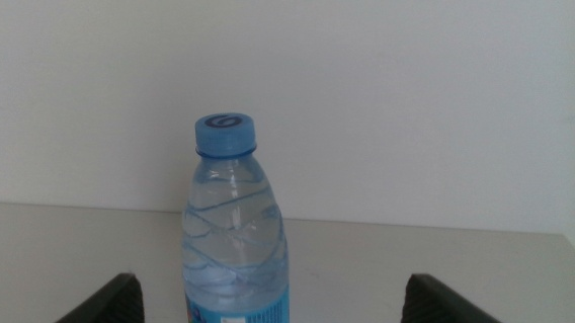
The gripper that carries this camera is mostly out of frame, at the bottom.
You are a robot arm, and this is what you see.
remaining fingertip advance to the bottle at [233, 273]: 11.7 centimetres
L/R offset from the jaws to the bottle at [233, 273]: 1.5 centimetres left
